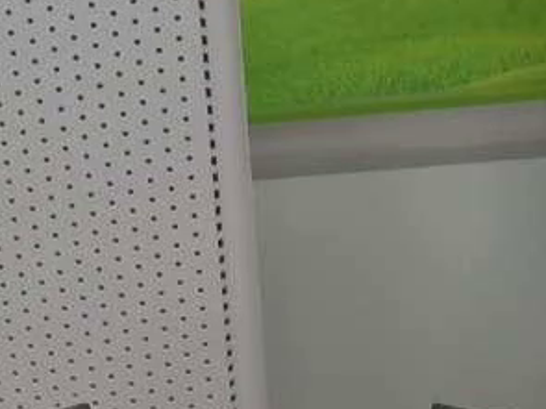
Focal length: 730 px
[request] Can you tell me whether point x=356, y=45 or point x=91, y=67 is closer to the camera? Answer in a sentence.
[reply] Point x=91, y=67 sits closer.
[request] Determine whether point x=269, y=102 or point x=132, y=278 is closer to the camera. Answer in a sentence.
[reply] That would be point x=132, y=278.
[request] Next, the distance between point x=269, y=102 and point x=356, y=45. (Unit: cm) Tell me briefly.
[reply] Somewhere around 15.3cm.
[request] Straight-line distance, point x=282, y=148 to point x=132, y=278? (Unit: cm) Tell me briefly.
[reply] About 55.4cm apart.
